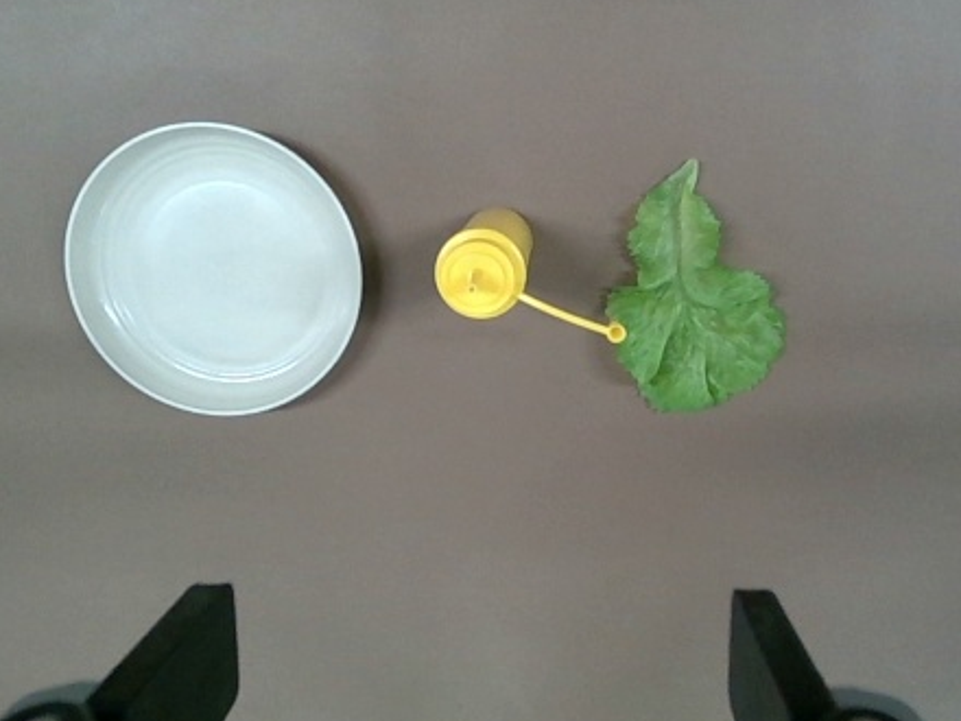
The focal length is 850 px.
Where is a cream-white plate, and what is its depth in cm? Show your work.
Pixel: (215, 261)
Endpoints: (66, 268), (361, 268)
Span in pixels = 361 - 66 = 295 px
Actual span ≈ 19.7 cm
Distance = focal length × actual span / span in pixels = 850 × 19.7 / 295 = 56.8 cm
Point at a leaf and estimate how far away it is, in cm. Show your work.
Pixel: (704, 322)
Endpoints: (636, 225), (736, 392)
Span in pixels = √((736 - 636)² + (392 - 225)²) = 195 px
Actual span ≈ 13.6 cm
Distance = focal length × actual span / span in pixels = 850 × 13.6 / 195 = 59.3 cm
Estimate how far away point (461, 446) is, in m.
0.609
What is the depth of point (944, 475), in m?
0.612
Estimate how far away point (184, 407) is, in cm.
57.7
